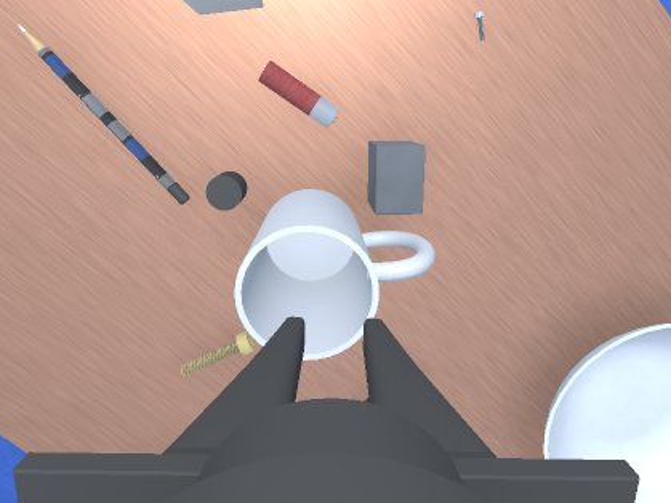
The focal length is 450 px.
Question: what's the gap in depth from the block seen at [396, 177] to the bolt seen at [221, 353]
Reply in plain English.
Answer: The difference in camera distance, the bolt seen at [221, 353] minus the block seen at [396, 177], is 0.064 m.

Question: Give an estimate of the distance between the battery seen at [298, 95] and the pencil seen at [108, 119]. Reply in plain English.
Answer: In the real scene, the battery seen at [298, 95] and the pencil seen at [108, 119] are separated by 0.117 m, point to point.

Question: Tell me the distance from the camera to the mug seen at [319, 271]. Reply in plain English.
Answer: The range from the camera to the mug seen at [319, 271] is 0.310 m.

Question: What's the z-distance of the cylinder seen at [226, 191] from the camera? Reply in plain English.
Answer: Seen from the camera, the cylinder seen at [226, 191] lies at a depth of 0.273 m.

Question: How far away from the viewer does the pencil seen at [108, 119] sit? Reply in plain English.
Answer: The distance between the lens and the pencil seen at [108, 119] is 0.273 m.

Question: Depth reading at the battery seen at [298, 95]? Reply in plain English.
Answer: The depth of the battery seen at [298, 95] is 0.266 m.

Question: Work out how far the spot at pixel [136, 444] is from the camera's viewpoint. Reply in plain English.
Answer: Relative to the camera, the spot at pixel [136, 444] sits at a depth of 0.349 m.

